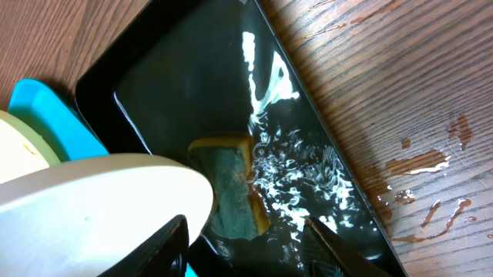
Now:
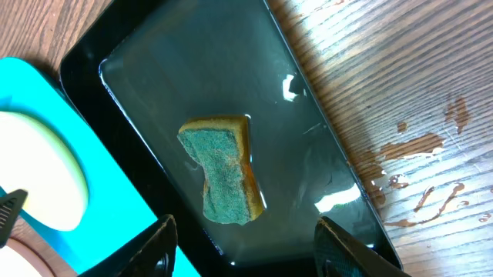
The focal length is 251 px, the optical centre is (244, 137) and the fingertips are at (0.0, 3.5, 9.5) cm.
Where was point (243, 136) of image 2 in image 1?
[250, 153]
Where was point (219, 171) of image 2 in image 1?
[227, 188]
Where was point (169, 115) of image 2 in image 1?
[179, 133]
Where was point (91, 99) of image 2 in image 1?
[103, 116]
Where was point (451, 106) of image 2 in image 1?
[454, 124]
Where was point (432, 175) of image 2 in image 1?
[438, 190]
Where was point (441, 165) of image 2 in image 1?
[446, 180]
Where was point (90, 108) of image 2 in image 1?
[102, 125]
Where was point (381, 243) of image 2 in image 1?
[387, 256]
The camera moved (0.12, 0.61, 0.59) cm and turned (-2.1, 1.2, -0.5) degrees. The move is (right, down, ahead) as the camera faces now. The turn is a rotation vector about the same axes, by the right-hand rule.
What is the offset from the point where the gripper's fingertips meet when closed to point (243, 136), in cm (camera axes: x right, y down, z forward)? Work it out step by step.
Same point in image 1: (250, 153)
Lens distortion: small
With the camera's turn undone = (250, 153) rotated by (2.1, -1.2, 0.5) degrees = (245, 144)
Disparity in y = 144 - 136 = 8 px, too small to triangulate
Depth by eye ≈ 20.1 cm
Right of the camera = (x - centre x) · depth / focal length = (243 - 244) · 20.1 / 251 = -0.1 cm
Down from the camera = (y - centre y) · depth / focal length = (136 - 137) · 20.1 / 251 = -0.1 cm
Offset = (right, down, depth) - fingertips = (-0.1, -0.1, 20.1) - (0.0, 3.5, 9.5) = (-0.1, -3.6, 10.6) cm
Between the fingers? no
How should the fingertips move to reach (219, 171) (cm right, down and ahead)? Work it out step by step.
Same point in image 1: (227, 188)
Lens distortion: small
With the camera's turn undone = (227, 188) rotated by (2.1, -1.2, 0.5) degrees = (221, 178)
Disparity in y = 178 - 171 = 7 px, too small to triangulate
Depth by eye ≈ 21.0 cm
Right of the camera = (x - centre x) · depth / focal length = (219 - 244) · 21.0 / 251 = -2.1 cm
Down from the camera = (y - centre y) · depth / focal length = (171 - 137) · 21.0 / 251 = 2.8 cm
Offset = (right, down, depth) - fingertips = (-2.1, 2.8, 21.0) - (0.0, 3.5, 9.5) = (-2.1, -0.7, 11.5) cm
Between the fingers? no
